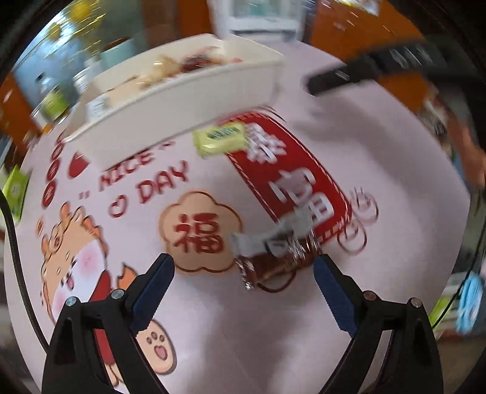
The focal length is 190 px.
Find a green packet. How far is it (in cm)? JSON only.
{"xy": [227, 138], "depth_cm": 21.2}
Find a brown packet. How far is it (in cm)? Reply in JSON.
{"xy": [289, 248], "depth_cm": 15.7}
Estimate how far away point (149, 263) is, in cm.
16.5
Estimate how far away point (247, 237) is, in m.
0.159
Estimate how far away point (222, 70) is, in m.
0.175
